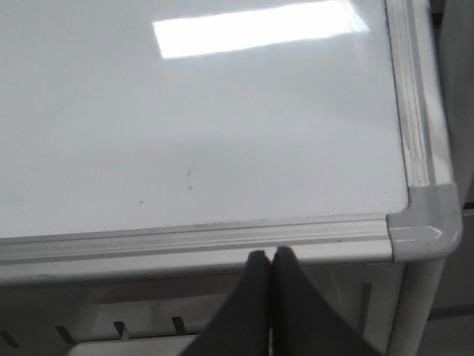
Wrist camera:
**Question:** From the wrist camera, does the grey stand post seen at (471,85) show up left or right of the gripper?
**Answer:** Right.

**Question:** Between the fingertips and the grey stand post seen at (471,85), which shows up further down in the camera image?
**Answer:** The fingertips.

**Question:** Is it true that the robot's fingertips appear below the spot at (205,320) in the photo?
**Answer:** No.

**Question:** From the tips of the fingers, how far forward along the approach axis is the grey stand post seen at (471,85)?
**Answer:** 7.4 cm.

